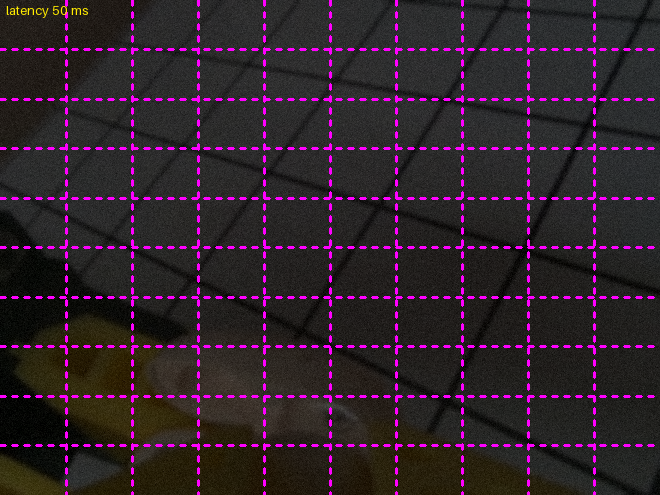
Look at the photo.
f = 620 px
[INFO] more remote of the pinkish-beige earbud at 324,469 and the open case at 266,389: the open case
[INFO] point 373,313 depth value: 14.7 in
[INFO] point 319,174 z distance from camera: 17.8 in
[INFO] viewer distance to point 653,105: 15.4 in
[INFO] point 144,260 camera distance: 18.2 in
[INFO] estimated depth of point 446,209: 15.6 in
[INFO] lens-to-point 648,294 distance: 12.9 in
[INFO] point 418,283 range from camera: 14.8 in
